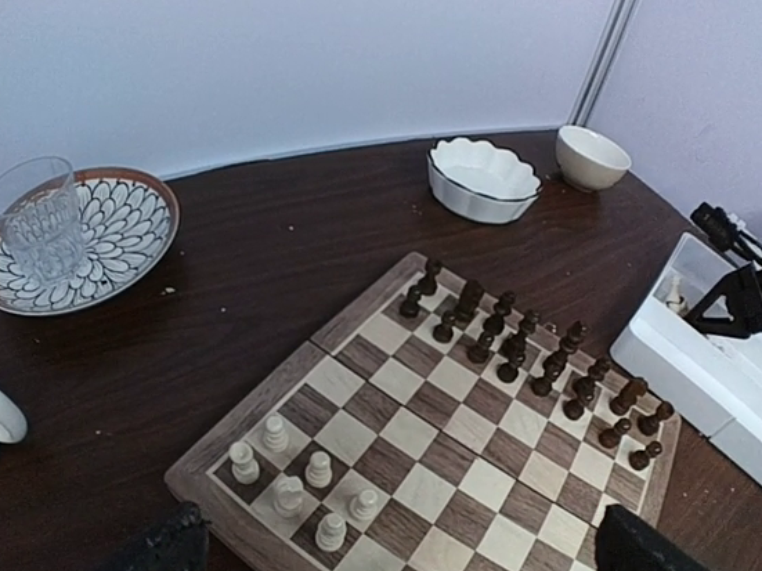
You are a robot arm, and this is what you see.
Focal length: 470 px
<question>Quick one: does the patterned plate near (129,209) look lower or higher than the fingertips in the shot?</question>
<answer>higher</answer>
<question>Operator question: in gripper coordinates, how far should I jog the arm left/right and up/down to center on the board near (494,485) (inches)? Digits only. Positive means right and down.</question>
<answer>(2.3, 5.5)</answer>
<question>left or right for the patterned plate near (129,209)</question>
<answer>left</answer>
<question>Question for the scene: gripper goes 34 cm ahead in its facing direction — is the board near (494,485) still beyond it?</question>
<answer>no</answer>
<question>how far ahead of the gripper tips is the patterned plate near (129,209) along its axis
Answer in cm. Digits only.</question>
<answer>34.4</answer>
